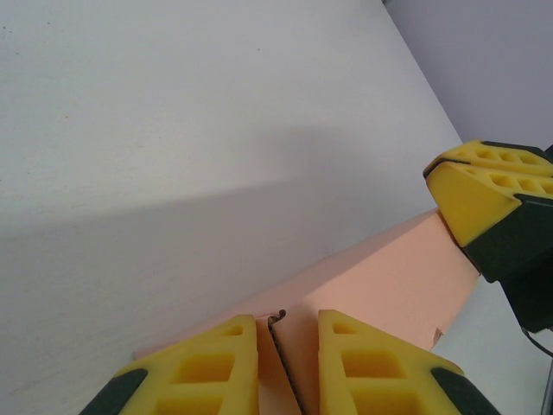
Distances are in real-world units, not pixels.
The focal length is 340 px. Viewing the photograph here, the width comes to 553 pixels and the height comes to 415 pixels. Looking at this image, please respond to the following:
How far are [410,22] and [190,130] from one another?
725 millimetres

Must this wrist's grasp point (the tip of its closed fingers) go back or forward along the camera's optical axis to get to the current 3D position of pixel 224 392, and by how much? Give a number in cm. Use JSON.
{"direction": "back", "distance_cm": 3.5}

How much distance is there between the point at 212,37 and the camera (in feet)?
0.94

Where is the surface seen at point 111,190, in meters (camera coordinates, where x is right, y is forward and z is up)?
(-0.085, 0.177, 0.009)

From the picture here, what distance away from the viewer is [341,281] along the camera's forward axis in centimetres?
10.5

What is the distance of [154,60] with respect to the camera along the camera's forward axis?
23.4cm

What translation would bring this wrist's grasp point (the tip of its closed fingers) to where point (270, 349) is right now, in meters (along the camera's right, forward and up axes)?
(-0.003, -0.022, 0.005)

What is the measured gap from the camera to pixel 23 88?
0.555 ft

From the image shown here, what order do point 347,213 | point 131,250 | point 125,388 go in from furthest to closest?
point 347,213 > point 131,250 > point 125,388

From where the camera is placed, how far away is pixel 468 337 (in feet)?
1.17

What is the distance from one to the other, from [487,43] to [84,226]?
2.561ft

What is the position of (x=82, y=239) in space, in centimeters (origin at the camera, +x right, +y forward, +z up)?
(-9.0, 15.8, -1.5)

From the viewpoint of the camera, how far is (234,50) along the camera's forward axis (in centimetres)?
30.1

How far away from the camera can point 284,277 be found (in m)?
0.23

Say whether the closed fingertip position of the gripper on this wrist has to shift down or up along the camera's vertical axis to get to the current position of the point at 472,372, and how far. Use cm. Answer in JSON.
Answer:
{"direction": "down", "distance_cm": 12.8}

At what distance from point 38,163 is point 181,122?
0.299ft

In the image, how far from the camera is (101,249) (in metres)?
0.16

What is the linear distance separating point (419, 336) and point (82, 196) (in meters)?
0.16

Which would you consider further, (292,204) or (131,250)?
(292,204)

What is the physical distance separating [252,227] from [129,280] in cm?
8.9

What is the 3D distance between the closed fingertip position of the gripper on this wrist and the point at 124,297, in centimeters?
9.8

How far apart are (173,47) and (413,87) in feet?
1.60

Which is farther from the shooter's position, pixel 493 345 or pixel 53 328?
pixel 493 345

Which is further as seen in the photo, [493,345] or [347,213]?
[493,345]

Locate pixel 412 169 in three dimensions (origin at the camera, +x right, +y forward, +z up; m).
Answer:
(0.184, 0.448, 0.050)

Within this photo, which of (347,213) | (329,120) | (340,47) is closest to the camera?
(347,213)

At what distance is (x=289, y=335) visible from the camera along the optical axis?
7.7 cm
